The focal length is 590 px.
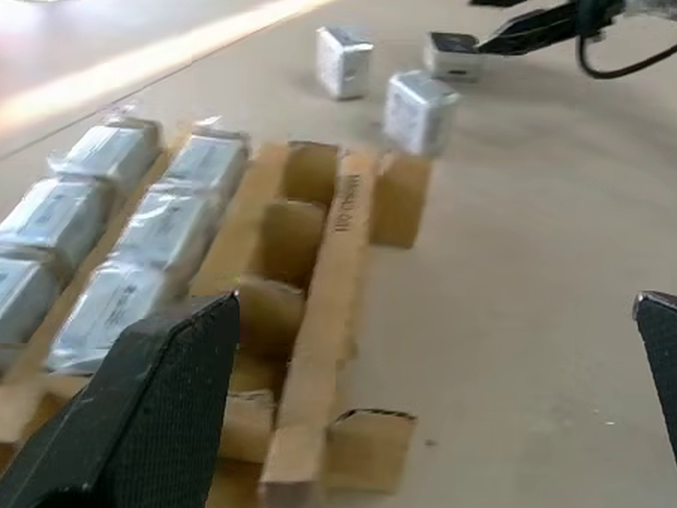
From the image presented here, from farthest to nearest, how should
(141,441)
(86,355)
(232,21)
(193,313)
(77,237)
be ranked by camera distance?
1. (232,21)
2. (77,237)
3. (86,355)
4. (193,313)
5. (141,441)

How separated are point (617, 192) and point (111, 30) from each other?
388 millimetres

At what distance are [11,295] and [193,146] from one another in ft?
0.34

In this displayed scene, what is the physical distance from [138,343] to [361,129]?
32.5cm

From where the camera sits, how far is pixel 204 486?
0.08m

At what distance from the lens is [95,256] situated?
0.774ft

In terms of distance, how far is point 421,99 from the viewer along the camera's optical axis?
1.157 ft

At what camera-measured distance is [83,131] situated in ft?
1.17

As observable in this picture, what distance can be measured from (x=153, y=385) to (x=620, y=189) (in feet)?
1.15

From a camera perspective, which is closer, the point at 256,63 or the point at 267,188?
the point at 267,188

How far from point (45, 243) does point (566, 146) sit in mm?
316

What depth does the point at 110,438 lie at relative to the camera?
0.06 metres

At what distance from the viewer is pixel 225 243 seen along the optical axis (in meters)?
0.24

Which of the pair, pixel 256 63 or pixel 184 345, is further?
pixel 256 63

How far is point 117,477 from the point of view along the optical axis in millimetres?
60

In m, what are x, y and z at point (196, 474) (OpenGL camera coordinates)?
(-0.019, -0.030, -0.080)

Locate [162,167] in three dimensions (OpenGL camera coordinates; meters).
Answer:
(-0.080, 0.040, -0.281)

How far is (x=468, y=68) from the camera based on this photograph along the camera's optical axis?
0.44m

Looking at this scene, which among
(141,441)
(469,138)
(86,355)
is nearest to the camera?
(141,441)

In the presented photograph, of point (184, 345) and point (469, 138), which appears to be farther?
point (469, 138)

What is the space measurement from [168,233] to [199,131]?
7.9 centimetres

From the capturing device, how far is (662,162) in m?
0.38

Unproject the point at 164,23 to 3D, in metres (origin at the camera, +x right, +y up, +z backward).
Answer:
(-0.138, 0.184, -0.485)
